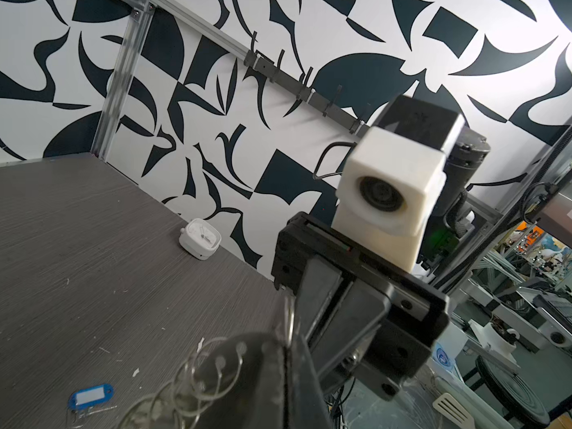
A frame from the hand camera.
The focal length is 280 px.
* **distance from camera to the blue key at (91, 394):** 0.373 m
* **est. distance the blue key at (91, 394) to the surface at (118, 91):** 0.708 m
* **the surface at (403, 276) or the surface at (555, 212) nearer camera:** the surface at (403, 276)
* **distance from the surface at (555, 212) to the surface at (175, 118):** 0.902 m
* **true distance the surface at (338, 267) to the surface at (136, 319):** 0.461 m
